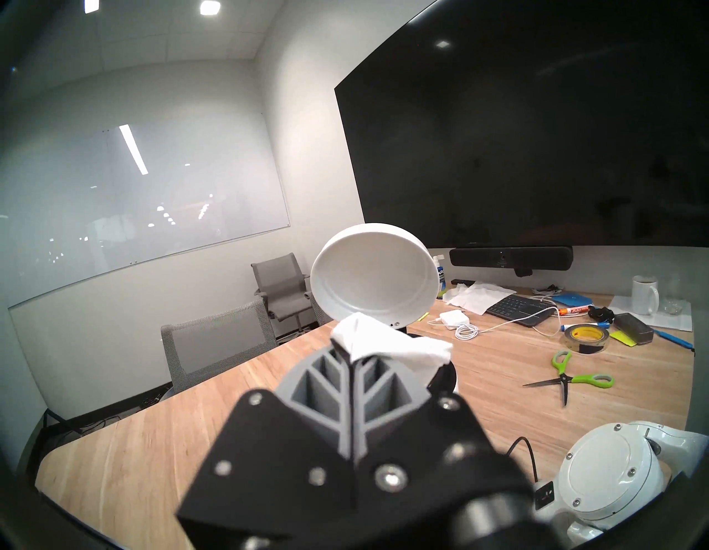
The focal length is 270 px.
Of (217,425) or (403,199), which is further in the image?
(403,199)

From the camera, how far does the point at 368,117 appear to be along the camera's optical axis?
1290mm

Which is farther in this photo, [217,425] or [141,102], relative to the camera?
[141,102]

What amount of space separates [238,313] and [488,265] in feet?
3.388

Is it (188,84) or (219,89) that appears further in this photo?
(219,89)

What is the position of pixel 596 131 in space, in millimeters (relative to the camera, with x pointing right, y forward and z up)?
(652, 581, 378)

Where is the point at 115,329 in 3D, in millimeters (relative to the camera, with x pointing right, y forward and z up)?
(-2035, 2009, -482)

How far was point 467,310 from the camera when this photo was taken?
3.203 ft

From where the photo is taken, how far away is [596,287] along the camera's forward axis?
81.7cm

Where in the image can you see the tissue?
[383,348]

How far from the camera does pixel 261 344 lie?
1.126 metres

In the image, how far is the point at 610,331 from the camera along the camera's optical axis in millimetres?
601

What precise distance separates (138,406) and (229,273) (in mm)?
1481

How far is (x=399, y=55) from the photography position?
101.7cm

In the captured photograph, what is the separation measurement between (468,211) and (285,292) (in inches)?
78.13

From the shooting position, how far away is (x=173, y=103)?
217.4 centimetres

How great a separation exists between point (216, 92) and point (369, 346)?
318.3cm

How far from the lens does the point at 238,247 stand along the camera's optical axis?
8.410ft

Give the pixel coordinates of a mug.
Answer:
[644,293]
